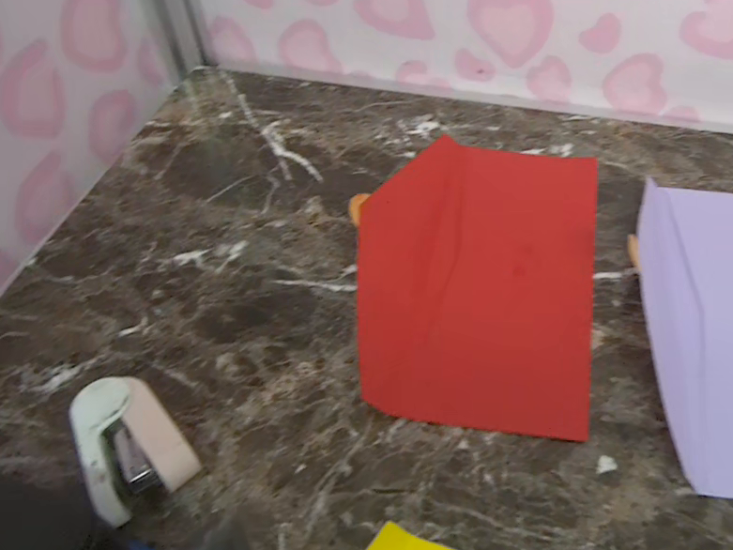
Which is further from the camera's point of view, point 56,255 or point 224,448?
point 56,255

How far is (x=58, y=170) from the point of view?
21.37 inches

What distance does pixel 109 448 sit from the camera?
1.189 feet

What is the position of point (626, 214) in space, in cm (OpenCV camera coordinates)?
(18.8, -4.0, 42.8)

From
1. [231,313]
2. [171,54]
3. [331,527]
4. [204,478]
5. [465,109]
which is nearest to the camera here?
[331,527]

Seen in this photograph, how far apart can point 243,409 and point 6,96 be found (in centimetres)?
26.9

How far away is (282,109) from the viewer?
549 millimetres

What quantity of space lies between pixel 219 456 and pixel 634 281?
25.7 cm

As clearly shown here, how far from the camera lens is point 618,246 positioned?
41.1 centimetres

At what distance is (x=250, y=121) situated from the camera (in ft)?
1.785

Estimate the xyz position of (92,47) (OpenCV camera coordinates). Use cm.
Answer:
(-20.1, -16.9, 54.5)

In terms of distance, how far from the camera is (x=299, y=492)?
35.0cm

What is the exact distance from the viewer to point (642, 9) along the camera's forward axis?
456 millimetres

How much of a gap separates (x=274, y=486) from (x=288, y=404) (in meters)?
0.042

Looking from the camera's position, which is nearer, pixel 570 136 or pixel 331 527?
pixel 331 527

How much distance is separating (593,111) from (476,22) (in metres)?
0.125

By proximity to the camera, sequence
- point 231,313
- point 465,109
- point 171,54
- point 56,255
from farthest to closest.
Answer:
point 171,54 → point 465,109 → point 56,255 → point 231,313

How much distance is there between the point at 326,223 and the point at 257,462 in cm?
15.8

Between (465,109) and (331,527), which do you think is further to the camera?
(465,109)

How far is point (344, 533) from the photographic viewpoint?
0.335 meters

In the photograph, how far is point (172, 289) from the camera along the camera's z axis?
0.443m

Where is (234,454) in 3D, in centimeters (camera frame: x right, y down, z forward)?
(-6.0, 8.3, 36.8)

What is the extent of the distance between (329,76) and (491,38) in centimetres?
15.7
